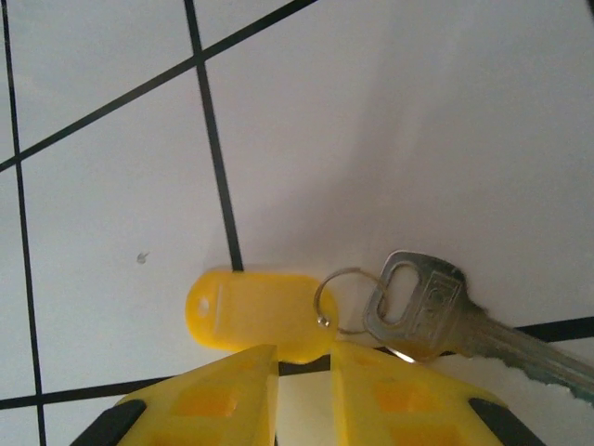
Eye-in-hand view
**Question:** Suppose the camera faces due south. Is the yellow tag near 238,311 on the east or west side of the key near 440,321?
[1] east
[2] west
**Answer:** 1

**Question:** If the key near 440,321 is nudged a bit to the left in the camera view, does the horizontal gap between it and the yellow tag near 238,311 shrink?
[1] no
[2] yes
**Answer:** 2

